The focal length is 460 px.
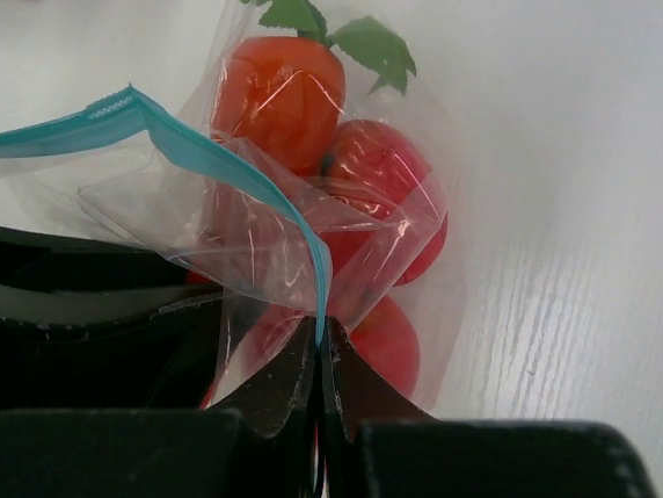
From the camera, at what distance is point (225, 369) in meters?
0.150

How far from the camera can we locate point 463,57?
0.792 feet

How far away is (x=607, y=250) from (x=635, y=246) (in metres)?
0.013

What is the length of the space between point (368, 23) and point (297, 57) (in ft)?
0.404

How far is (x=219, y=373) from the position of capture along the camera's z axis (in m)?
0.150

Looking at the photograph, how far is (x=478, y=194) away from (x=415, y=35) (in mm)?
92

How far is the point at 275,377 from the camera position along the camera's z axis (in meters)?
0.093

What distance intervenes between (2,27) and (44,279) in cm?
25.9

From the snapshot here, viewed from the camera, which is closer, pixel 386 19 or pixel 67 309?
pixel 67 309

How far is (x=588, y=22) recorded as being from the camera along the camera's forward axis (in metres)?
0.230

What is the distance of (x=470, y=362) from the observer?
23.6 centimetres

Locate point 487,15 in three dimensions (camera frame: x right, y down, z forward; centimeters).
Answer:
(8.2, -12.2, 24.0)

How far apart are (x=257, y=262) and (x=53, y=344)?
64 mm

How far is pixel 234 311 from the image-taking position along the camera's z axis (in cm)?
15.1

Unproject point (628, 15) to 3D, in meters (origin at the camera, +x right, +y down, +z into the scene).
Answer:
(0.148, -0.116, 0.227)

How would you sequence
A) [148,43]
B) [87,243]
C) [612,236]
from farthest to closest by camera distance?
[148,43] → [612,236] → [87,243]

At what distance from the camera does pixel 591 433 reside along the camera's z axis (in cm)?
3.3

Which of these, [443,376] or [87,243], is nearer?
[87,243]

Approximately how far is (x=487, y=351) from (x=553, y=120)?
0.123 metres

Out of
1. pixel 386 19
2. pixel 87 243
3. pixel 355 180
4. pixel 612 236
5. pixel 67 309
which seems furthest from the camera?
pixel 386 19

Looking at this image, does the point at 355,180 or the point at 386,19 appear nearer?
the point at 355,180

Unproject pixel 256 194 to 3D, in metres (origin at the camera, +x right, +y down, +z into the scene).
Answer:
(-0.024, -0.017, 0.145)

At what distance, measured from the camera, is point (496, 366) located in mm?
233
